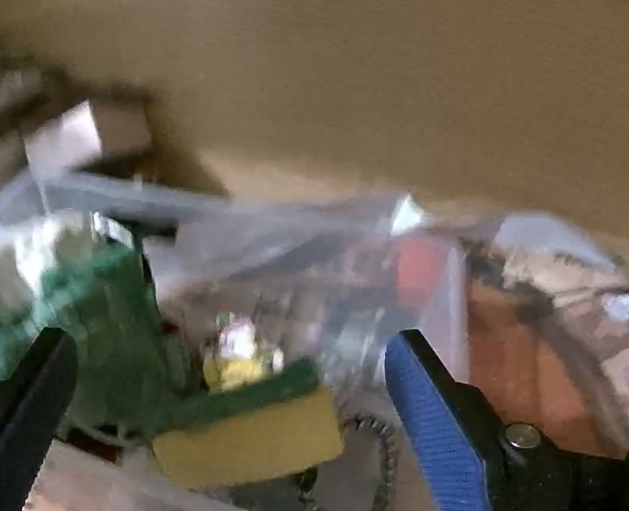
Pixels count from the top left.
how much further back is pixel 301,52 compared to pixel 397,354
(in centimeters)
18.3

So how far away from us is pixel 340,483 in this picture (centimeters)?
20.9

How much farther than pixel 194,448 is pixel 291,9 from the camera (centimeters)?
13.4

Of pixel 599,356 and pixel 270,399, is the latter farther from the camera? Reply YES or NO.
NO.

